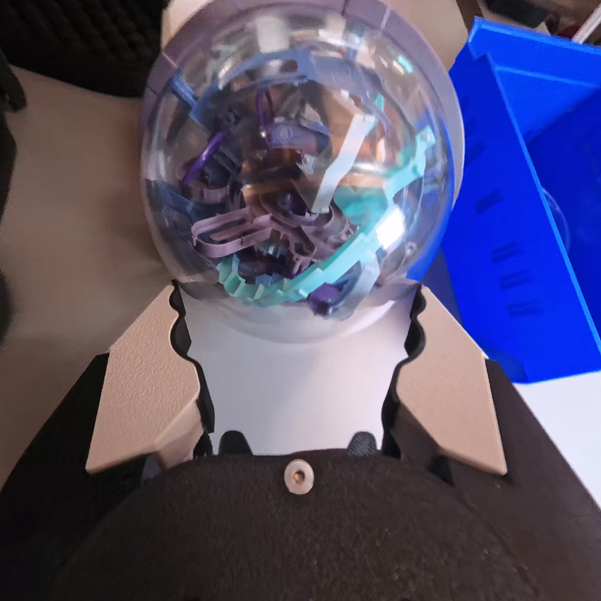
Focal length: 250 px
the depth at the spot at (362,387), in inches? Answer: 8.5 in
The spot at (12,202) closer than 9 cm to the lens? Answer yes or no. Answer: No
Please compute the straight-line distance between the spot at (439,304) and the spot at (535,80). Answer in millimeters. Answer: 329 mm
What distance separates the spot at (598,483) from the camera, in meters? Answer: 0.250 m
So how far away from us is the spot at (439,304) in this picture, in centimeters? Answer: 10.8 cm
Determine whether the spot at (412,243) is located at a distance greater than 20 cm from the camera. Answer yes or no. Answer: No
